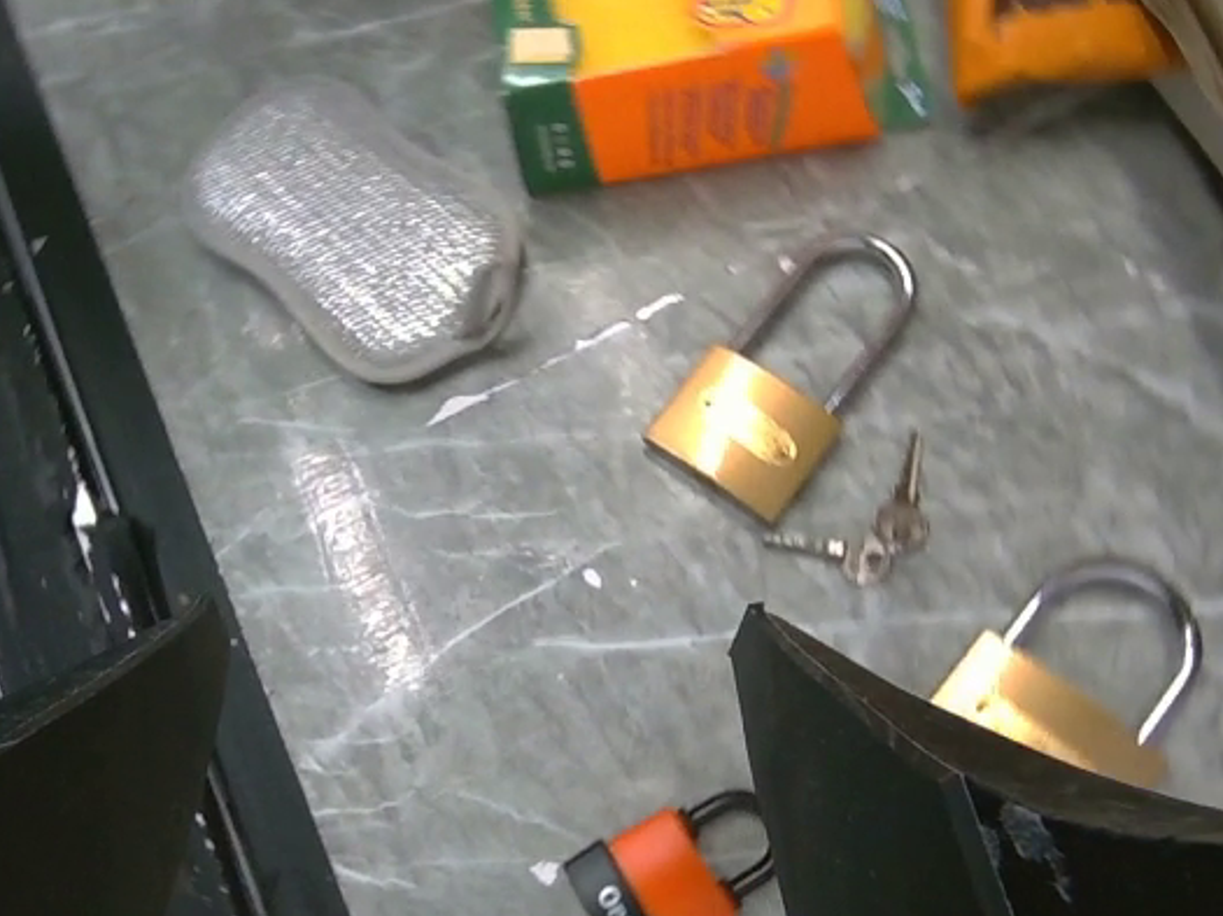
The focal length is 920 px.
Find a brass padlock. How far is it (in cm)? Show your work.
Pixel: (741, 427)
Edge pixels: (748, 327), (847, 405)
Apparent span = sqrt((847 - 748)^2 + (405 - 327)^2) = 126 px
True span ≈ 4.7 cm
Distance from the camera = focal length * true span / apparent span = 920 * 4.7 / 126 = 34.3 cm
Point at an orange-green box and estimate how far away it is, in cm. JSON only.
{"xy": [639, 71], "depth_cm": 30.8}
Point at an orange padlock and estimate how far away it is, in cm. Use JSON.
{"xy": [648, 889], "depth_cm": 29.6}
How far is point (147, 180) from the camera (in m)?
0.412
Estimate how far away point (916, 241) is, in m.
0.346
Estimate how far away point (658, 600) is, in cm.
33.6
